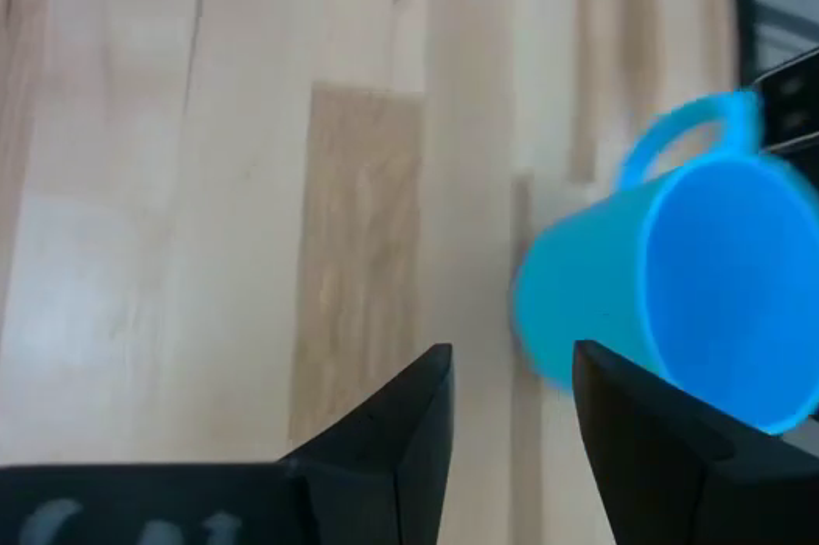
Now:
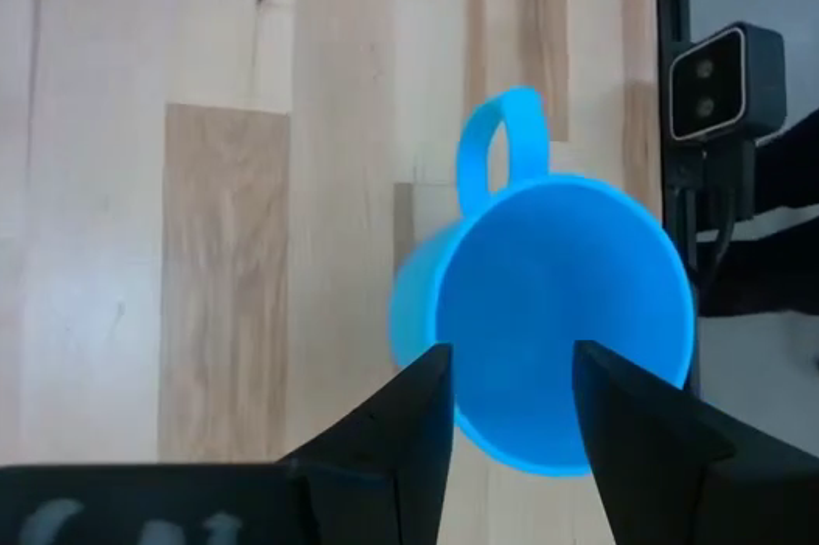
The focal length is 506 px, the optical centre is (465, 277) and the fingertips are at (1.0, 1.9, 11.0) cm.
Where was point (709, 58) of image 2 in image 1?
[796, 76]
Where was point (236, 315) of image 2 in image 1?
[369, 291]
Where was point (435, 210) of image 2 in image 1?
[549, 202]
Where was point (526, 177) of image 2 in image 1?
[718, 151]
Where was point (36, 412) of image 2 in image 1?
[174, 388]
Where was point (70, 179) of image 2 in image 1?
[219, 150]
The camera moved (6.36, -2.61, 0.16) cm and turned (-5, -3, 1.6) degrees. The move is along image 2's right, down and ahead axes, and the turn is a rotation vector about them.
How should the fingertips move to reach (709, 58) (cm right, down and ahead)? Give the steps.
Same point in image 1: (796, 76)
Lens distortion: small
Corrected for the turn = (796, 76) rotated by (5, 3, -1.6) degrees = (843, 4)
Shift in x = 843 - 709 = 134 px
Pixels from centre = 843 - 465 = 378 px
Depth = (focal length · move right - pixels from centre · move ahead) / shift = (506 · 6.36 - 378 · 0.16) / 134 = (3218.16 - 60.48) / 134 = 3157.68 / 134 = 23.6 cm
Right of the camera ≈ 11.5 cm
Down from the camera ≈ -10.4 cm
Offset = (right, down, depth) - fingertips = (11.5, -10.4, 23.6) - (1.0, 1.9, 11.0) = (10.5, -12.3, 12.6) cm
Would the fingertips close on that exact spot? no
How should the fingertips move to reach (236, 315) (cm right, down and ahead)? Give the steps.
Same point in image 1: (369, 291)
Lens distortion: small
Corrected for the turn = (369, 291) rotated by (5, 3, -1.6) degrees = (396, 249)
Shift in x = 396 - 236 = 160 px
Pixels from centre = 396 - 465 = -69 px
Depth = (focal length · move right - pixels from centre · move ahead) / shift = (506 · 6.36 - (-69) · 0.16) / 160 = (3218.16 - (-11.04)) / 160 = 3229.2 / 160 = 20.2 cm
Right of the camera = (x - centre x) · depth / focal length = (236 - 465) · 20.2 / 506 = -9.1 cm
Down from the camera = (y - centre y) · depth / focal length = (315 - 277) · 20.2 / 506 = 1.5 cm
Offset = (right, down, depth) - fingertips = (-9.1, 1.5, 20.2) - (1.0, 1.9, 11.0) = (-10.1, -0.4, 9.2) cm
Would the fingertips close on that exact spot? no
